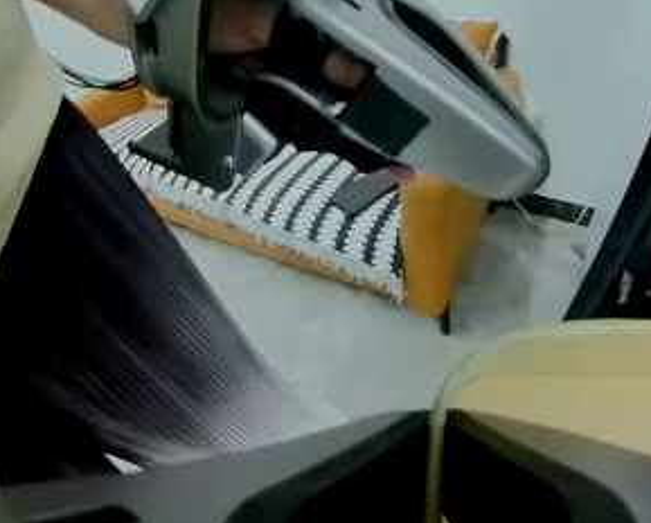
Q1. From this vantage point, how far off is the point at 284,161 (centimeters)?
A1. 83.5 cm

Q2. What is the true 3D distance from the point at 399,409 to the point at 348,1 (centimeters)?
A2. 78.2 cm

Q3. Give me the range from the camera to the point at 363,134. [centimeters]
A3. 10.3 cm

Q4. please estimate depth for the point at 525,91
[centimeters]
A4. 77.3 cm

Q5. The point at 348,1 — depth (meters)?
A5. 0.088 m

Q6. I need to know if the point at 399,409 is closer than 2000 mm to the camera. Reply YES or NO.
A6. YES

